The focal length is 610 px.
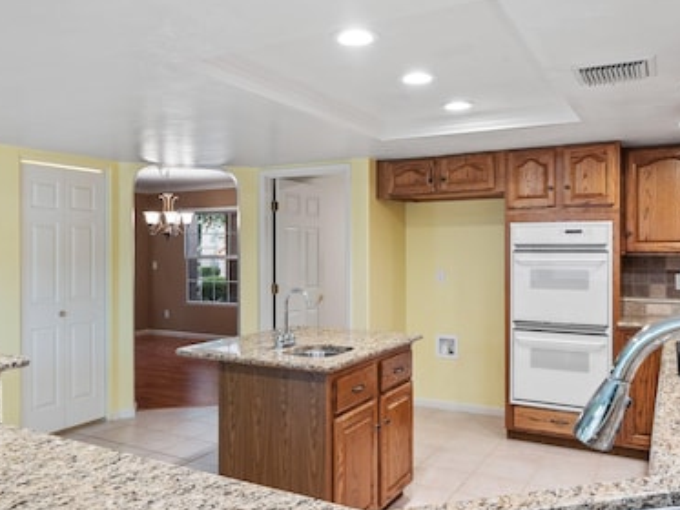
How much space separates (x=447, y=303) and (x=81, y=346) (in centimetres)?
299

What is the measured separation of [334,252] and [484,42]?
3456mm

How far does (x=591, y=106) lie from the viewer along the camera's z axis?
308 cm

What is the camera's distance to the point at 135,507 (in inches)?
45.9

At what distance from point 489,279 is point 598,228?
3.80ft

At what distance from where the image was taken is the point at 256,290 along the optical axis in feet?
17.3

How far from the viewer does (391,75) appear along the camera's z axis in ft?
9.45

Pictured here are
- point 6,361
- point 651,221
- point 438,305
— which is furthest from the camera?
point 438,305

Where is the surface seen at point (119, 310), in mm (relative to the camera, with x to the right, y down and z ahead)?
(-1791, 453, 4974)

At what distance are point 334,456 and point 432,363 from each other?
8.67ft

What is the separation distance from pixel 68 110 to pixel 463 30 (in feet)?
6.92

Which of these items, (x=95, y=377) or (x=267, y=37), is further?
(x=95, y=377)

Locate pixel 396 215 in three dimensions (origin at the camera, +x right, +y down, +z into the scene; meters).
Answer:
(0.49, -0.34, 5.21)

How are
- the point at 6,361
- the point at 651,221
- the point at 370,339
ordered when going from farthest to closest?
1. the point at 651,221
2. the point at 370,339
3. the point at 6,361

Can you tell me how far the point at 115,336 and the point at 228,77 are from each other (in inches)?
119

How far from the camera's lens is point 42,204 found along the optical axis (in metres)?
4.48

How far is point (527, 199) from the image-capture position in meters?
4.29

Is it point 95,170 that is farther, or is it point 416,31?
point 95,170

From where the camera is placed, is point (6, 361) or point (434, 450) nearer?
point (6, 361)

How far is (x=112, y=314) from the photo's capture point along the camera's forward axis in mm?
4955

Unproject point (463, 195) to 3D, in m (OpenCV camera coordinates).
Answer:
(0.94, -0.45, 4.60)

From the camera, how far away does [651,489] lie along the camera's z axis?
122 cm

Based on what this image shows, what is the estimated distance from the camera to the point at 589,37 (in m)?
2.10
